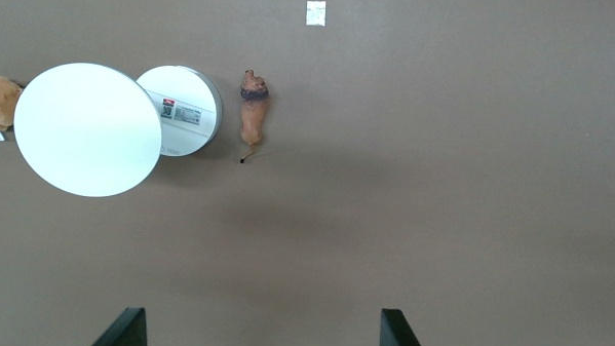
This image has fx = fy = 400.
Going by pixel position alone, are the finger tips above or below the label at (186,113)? below
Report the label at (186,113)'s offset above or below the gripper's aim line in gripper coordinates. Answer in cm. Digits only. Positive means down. -10.2
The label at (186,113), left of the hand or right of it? left
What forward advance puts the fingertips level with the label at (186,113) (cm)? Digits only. 36.6
